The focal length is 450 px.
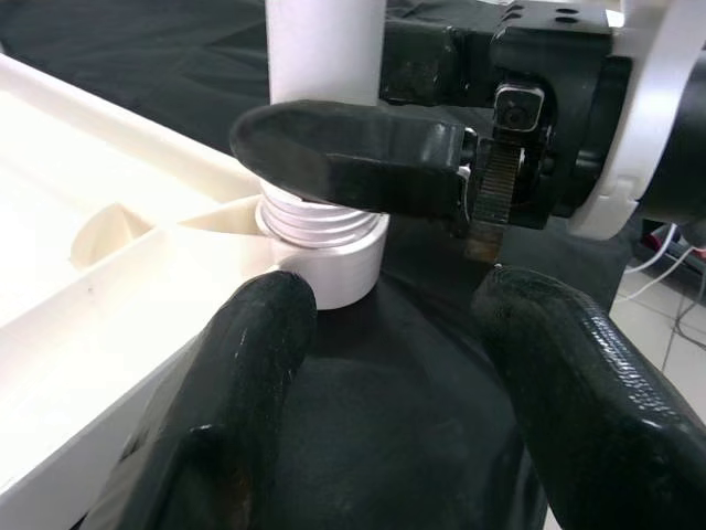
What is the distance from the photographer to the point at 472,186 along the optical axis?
0.379 feet

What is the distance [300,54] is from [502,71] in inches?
1.95

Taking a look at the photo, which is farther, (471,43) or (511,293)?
(471,43)

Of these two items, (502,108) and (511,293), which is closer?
(511,293)

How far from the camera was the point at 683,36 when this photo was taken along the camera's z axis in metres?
0.09

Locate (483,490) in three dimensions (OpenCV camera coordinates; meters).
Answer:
(0.034, 0.061, 0.123)

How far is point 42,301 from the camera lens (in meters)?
0.12

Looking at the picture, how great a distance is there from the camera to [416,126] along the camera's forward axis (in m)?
0.10

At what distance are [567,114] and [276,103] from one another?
73mm

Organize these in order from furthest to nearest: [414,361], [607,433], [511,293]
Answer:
[414,361] > [511,293] > [607,433]

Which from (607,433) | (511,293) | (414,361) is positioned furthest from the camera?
(414,361)

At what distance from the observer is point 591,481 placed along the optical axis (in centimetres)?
6.1

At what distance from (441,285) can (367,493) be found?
0.275 feet

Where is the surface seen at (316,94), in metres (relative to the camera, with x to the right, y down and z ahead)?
(-0.011, -0.044, 0.115)

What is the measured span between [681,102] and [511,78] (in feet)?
0.12

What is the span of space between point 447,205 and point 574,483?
71mm

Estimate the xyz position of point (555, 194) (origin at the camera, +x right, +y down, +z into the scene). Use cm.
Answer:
(4.9, -1.8, 11.3)

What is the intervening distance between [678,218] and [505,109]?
0.180ft

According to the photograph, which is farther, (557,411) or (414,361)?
(414,361)

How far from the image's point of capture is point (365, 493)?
12.0 cm

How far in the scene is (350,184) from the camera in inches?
4.11

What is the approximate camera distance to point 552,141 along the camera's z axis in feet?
0.35

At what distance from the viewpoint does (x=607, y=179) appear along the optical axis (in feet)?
0.34
